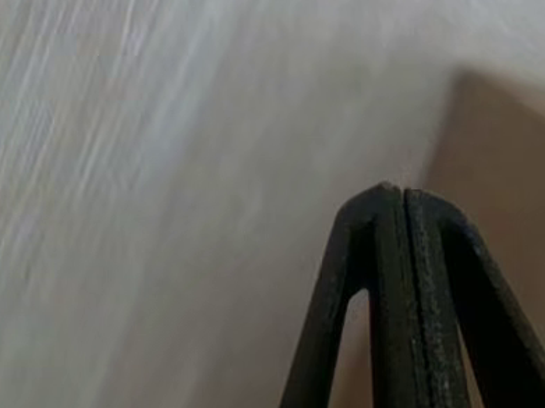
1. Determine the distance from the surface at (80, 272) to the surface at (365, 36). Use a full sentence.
The vector from the surface at (80, 272) to the surface at (365, 36) has a length of 10 centimeters.
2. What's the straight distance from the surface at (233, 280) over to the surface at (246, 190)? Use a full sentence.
Taking depth into account, the surface at (233, 280) and the surface at (246, 190) are 3 centimeters apart.
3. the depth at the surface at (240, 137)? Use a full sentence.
The camera sees the surface at (240, 137) at a depth of 25 centimeters.
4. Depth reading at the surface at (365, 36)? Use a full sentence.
The distance between the lens and the surface at (365, 36) is 25 centimeters.
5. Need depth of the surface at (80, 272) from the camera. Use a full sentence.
From where the picture was taken, the surface at (80, 272) is about 26 centimeters away.
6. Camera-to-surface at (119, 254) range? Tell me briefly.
The surface at (119, 254) sits 26 centimeters from the camera.
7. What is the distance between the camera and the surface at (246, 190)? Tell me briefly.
The surface at (246, 190) sits 26 centimeters from the camera.
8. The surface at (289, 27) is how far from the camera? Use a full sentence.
From where the picture was taken, the surface at (289, 27) is about 25 centimeters away.
